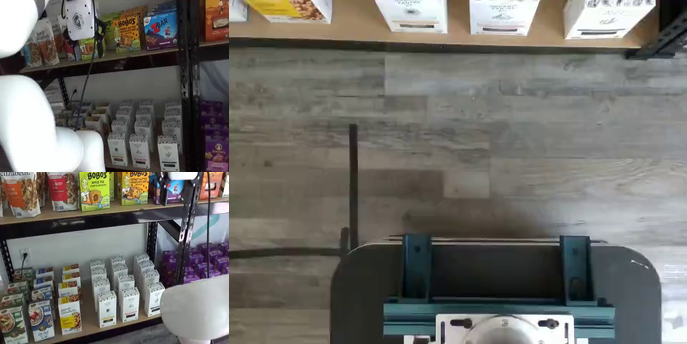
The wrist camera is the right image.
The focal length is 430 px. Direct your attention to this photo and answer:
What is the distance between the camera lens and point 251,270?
1.011 metres

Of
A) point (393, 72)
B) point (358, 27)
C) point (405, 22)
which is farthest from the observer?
point (393, 72)

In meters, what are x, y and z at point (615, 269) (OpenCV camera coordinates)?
(0.220, 0.131, 0.632)

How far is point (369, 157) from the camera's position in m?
1.003

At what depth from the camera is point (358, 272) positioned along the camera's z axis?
0.650 meters

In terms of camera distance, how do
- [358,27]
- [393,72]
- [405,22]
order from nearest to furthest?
[405,22]
[358,27]
[393,72]

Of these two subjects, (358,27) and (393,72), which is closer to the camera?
(358,27)

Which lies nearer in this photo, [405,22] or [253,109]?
[405,22]

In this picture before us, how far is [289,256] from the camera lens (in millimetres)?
1010

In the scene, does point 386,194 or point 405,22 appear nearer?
point 405,22

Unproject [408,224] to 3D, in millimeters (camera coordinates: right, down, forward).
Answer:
(-128, 104, 1001)

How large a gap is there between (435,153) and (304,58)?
1.227 feet

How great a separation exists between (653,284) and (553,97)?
0.501 m

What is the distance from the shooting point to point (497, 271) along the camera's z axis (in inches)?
25.13

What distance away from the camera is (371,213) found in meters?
1.004

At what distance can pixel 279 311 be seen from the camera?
3.312 feet

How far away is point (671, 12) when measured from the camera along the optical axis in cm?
88.7

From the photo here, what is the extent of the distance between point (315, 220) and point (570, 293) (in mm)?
646

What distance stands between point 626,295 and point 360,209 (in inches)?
24.21

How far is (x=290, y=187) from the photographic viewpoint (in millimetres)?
1009

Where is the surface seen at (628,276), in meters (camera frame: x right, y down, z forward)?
(0.239, 0.140, 0.630)

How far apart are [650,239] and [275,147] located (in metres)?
0.887
